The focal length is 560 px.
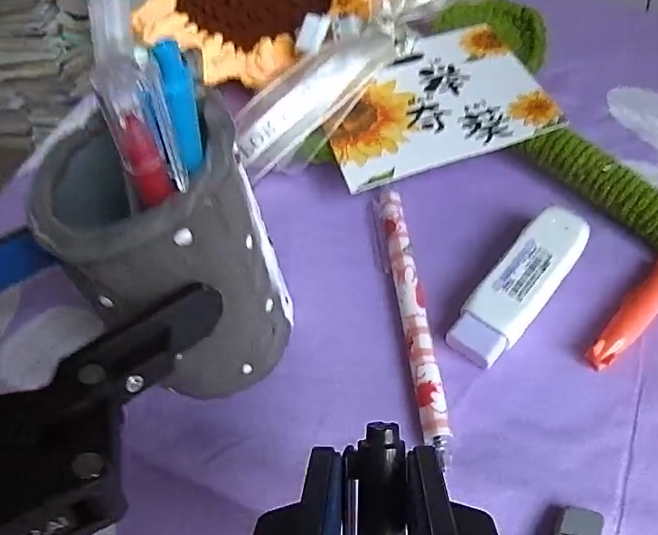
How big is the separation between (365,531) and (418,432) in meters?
0.083

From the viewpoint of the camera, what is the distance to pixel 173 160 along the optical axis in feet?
0.452

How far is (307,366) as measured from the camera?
0.216 meters

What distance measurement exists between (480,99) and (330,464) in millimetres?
207

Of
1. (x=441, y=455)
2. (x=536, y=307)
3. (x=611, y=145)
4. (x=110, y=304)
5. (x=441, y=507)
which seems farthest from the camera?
(x=611, y=145)

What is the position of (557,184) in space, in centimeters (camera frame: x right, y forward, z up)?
(11.1, 25.6, 4.2)

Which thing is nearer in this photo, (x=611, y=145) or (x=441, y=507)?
(x=441, y=507)

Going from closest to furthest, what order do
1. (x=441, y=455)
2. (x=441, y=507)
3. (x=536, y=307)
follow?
(x=441, y=507) → (x=441, y=455) → (x=536, y=307)

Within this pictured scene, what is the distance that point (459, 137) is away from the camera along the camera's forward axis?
0.812ft

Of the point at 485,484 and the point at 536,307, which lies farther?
the point at 536,307

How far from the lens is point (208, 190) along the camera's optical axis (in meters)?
0.145

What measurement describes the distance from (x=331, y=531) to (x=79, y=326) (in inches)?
7.51

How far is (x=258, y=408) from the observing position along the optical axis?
207mm

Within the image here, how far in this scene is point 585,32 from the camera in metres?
0.342

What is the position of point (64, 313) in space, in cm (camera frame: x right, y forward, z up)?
(-12.9, 25.0, -2.0)

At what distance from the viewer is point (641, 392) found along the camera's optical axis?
187 millimetres

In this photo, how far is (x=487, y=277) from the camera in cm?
21.2

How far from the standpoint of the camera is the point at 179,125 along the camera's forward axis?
5.16 inches

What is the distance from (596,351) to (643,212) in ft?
0.242

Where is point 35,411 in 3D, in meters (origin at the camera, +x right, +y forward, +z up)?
(-0.071, 0.117, -0.033)

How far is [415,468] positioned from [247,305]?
0.093 meters

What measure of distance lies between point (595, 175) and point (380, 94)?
11.1 cm

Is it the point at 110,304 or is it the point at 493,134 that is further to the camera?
the point at 493,134
